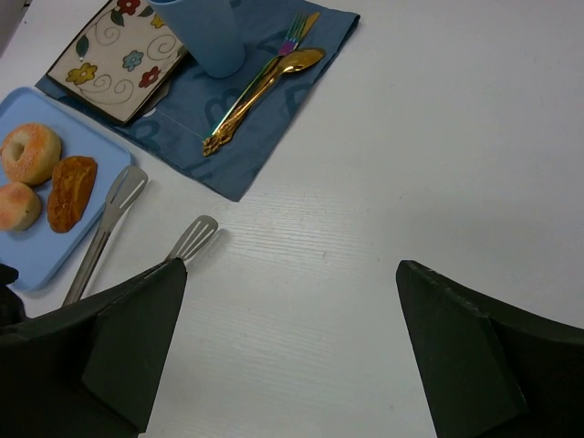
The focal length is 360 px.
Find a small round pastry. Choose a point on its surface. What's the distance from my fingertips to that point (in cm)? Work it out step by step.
Where the fingertips would meet: pixel (288, 268), depth ~ 14.9 cm
Small round pastry: pixel (16, 206), depth ~ 45.0 cm
Ahead = object depth - fingertip depth = 45.0 - 14.9 = 30.1 cm
Right of the fingertips ~ -34.5 cm
Down from the fingertips ~ -3.5 cm
Straight-line distance = sqrt(ahead**2 + right**2 + down**2) = sqrt(30.1**2 + (-34.5)**2 + (-3.5)**2) = 45.9 cm
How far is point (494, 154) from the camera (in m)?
0.36
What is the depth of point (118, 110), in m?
0.48
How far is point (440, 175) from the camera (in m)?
0.36
